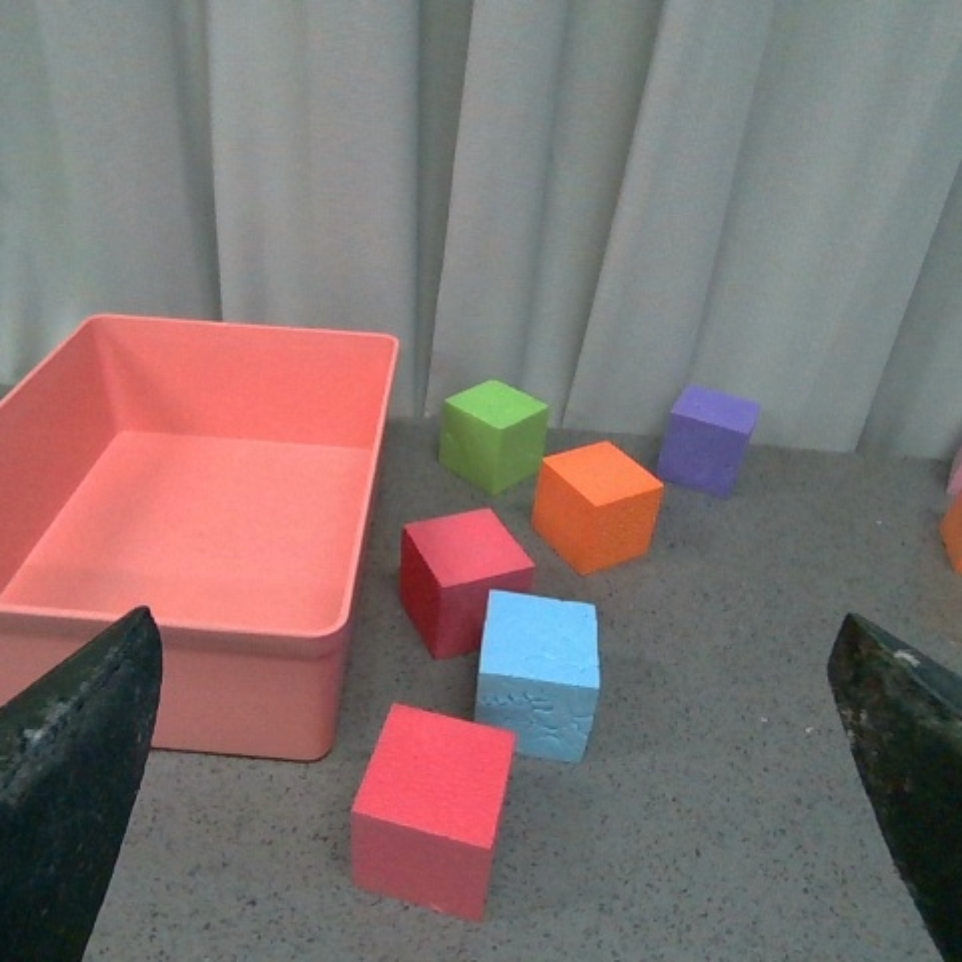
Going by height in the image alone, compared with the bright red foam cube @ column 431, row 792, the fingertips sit higher.
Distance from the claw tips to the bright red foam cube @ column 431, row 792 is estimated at 257mm.
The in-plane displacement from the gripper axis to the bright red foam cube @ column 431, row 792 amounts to 3mm left and 210mm down.
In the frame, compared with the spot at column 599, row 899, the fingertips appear higher.
